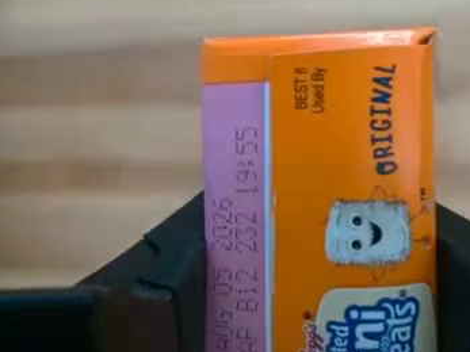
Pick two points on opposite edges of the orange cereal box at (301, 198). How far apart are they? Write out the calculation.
Actual span ≈ 3.9 cm
Edge pixels: (205, 199), (434, 198)
Span in pixels = sqrt((434 - 205)^2 + (199 - 198)^2) = 229 px
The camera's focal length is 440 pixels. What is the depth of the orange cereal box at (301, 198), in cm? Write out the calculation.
Distance = focal length * actual span / span in pixels = 440 * 3.9 / 229 = 7.5 cm
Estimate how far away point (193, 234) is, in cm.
7.7
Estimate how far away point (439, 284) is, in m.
0.076
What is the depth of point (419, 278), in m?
0.072
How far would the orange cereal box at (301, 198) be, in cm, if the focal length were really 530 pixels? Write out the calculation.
Distance = focal length * actual span / span in pixels = 530 * 3.9 / 229 = 9.0 cm
